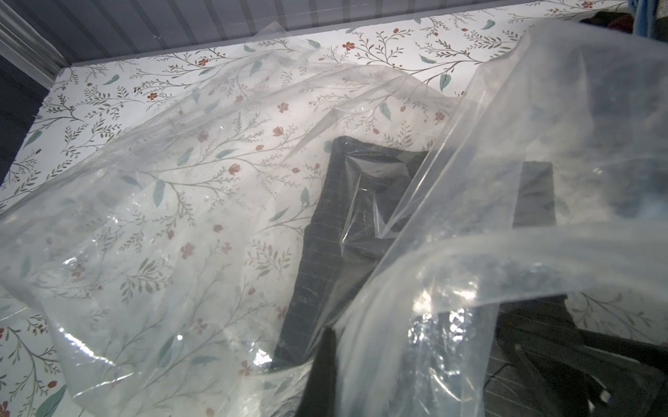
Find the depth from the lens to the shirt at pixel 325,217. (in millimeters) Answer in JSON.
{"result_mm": 252}
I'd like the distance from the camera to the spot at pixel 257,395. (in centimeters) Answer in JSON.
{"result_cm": 20.8}
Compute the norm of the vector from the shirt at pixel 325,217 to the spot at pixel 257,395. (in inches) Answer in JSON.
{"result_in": 6.5}
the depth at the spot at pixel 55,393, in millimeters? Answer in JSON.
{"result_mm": 222}
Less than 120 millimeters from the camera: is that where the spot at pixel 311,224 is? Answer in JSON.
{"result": false}
